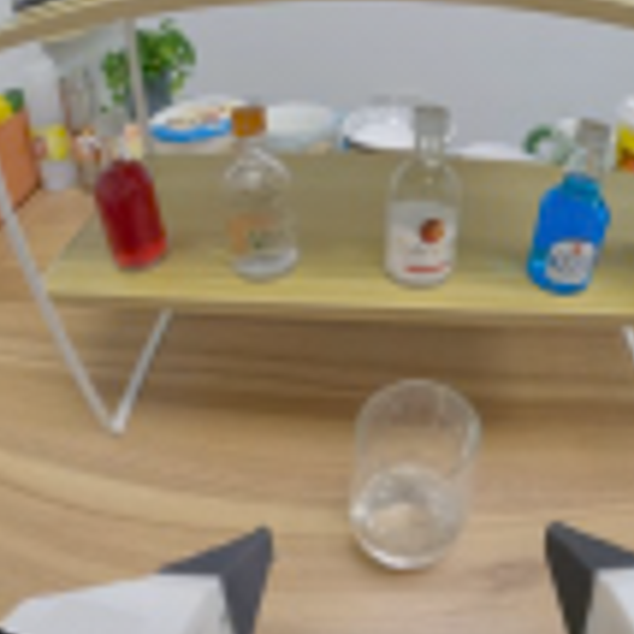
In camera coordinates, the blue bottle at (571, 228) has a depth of 25cm.
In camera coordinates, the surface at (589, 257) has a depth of 25cm.
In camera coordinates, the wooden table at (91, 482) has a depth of 38cm.
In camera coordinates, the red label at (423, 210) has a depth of 25cm.
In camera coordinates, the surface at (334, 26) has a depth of 179cm.
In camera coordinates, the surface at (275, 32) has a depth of 184cm.
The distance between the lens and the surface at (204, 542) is 34cm.
